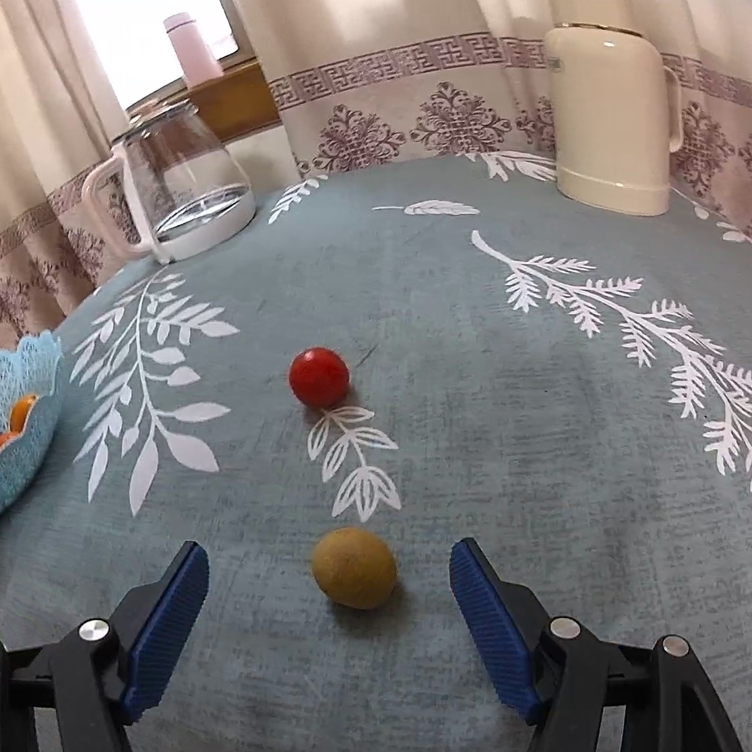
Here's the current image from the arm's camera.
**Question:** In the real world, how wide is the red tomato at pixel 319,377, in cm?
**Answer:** 2.9 centimeters

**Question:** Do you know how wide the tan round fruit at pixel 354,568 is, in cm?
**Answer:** 2.9 centimeters

